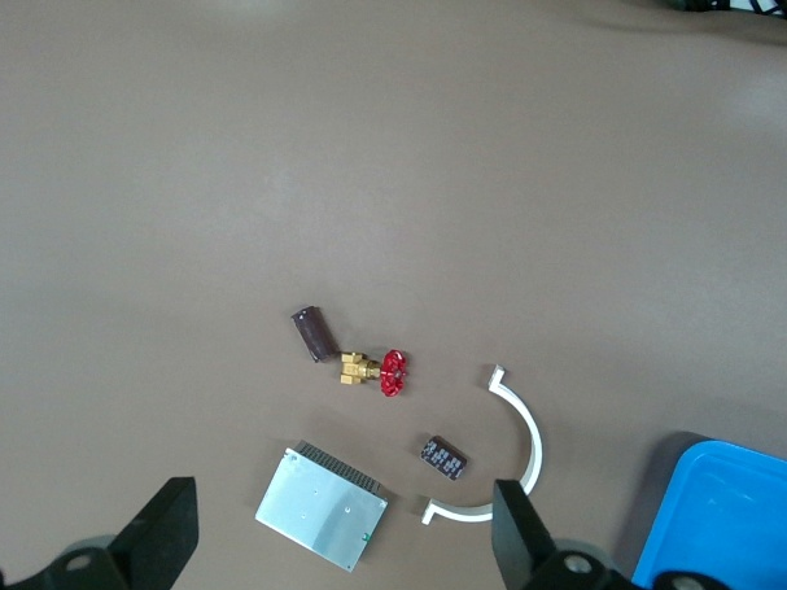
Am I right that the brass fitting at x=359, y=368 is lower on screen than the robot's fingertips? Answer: No
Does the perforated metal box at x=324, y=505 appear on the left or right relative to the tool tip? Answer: Left
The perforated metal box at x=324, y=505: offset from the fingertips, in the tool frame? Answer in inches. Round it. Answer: Left by 2 in, down by 7 in, forward by 15 in
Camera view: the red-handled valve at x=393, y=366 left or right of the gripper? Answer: Right
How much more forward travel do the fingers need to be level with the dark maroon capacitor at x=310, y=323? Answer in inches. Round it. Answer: Approx. 16 in
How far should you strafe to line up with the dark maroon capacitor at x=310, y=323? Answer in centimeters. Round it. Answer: Left by 7 cm
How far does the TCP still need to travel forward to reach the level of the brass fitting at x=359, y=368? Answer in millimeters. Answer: Approx. 402 mm
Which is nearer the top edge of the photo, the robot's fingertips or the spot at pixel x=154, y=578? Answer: The robot's fingertips
